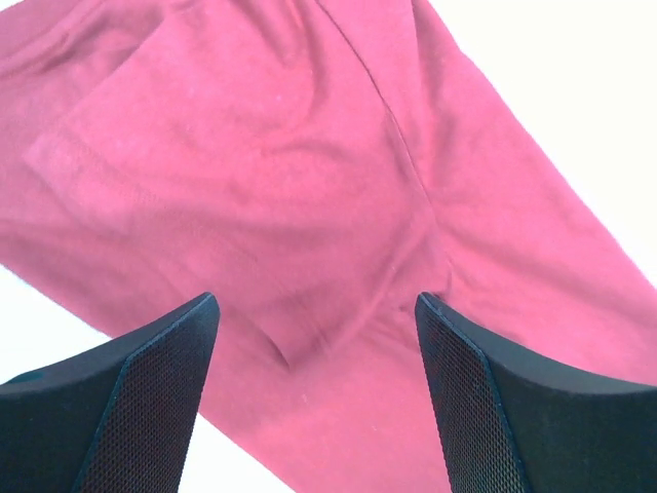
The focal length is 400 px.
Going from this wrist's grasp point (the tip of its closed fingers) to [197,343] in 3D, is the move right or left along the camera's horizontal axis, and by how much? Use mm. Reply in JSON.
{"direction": "left", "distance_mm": 36}

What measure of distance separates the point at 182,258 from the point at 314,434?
129 millimetres

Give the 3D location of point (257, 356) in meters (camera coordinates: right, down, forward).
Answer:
(-0.042, 0.060, 0.230)

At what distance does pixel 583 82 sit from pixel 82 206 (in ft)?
0.974

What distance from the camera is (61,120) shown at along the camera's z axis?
0.677 ft

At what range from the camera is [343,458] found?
243mm

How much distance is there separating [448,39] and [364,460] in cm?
25.4

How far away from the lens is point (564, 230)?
248mm

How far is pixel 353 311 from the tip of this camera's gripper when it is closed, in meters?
0.090

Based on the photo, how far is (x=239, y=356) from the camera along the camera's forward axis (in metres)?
0.229

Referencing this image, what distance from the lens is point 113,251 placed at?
0.215 m

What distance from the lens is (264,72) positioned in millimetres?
217

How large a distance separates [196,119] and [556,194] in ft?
0.709

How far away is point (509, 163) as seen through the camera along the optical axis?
0.786 ft

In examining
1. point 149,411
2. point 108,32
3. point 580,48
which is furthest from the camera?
point 580,48

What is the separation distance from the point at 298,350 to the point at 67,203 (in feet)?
0.485

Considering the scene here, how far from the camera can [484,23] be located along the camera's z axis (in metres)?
0.230

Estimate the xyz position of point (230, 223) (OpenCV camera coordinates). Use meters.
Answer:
(-0.056, -0.015, 0.222)

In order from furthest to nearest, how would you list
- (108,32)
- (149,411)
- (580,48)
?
(580,48), (108,32), (149,411)

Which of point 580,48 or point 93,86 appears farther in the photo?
point 580,48

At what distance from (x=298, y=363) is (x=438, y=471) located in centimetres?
11.6

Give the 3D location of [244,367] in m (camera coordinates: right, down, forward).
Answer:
(-0.049, 0.066, 0.230)

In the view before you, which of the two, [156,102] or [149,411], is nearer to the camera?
[149,411]

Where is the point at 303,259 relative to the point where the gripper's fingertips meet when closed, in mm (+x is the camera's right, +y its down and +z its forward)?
(-9, -14, 80)

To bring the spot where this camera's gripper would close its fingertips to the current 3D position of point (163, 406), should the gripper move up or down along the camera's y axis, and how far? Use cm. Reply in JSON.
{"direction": "down", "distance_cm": 2.1}

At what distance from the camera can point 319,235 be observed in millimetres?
229

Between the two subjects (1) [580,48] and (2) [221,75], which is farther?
(1) [580,48]
